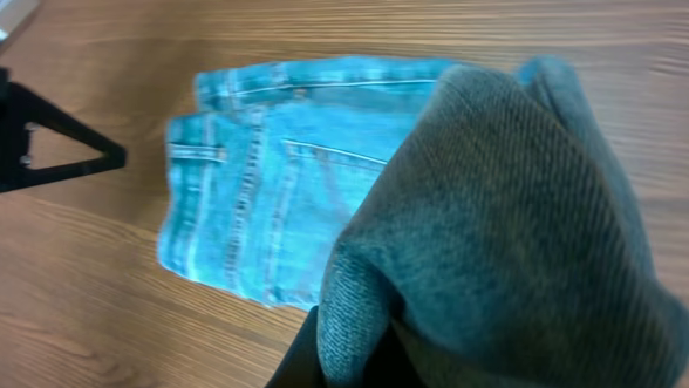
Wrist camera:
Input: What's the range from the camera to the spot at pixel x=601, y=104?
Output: About 27.2 cm.
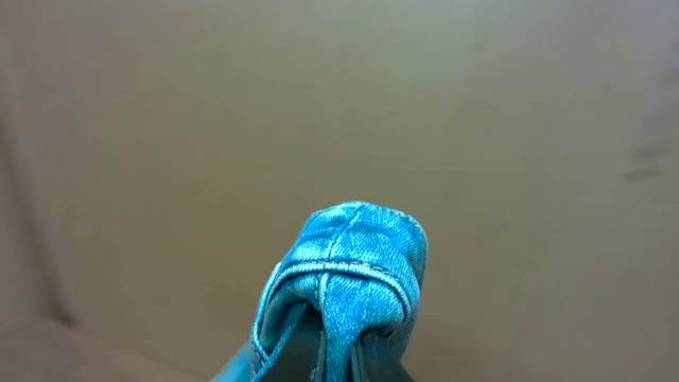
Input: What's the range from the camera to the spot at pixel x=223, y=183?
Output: About 49.5 cm.
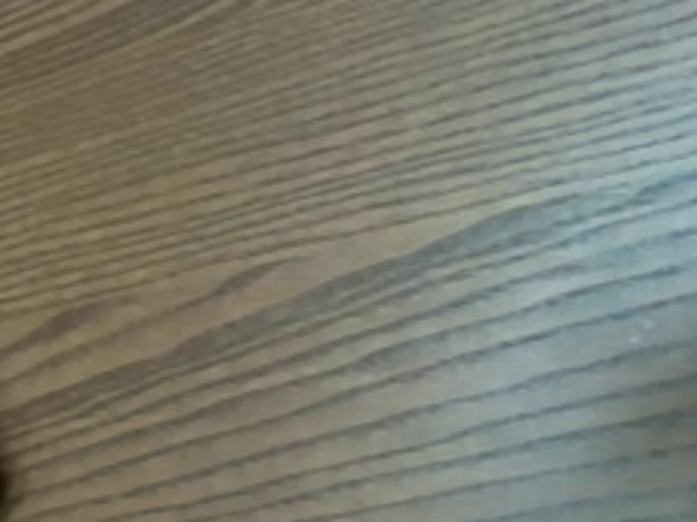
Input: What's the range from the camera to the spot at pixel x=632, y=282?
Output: About 27.2 cm.
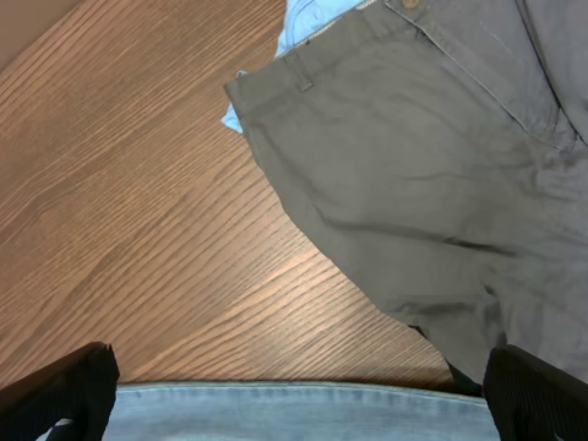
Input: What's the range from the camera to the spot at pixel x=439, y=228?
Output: About 32.9 cm.
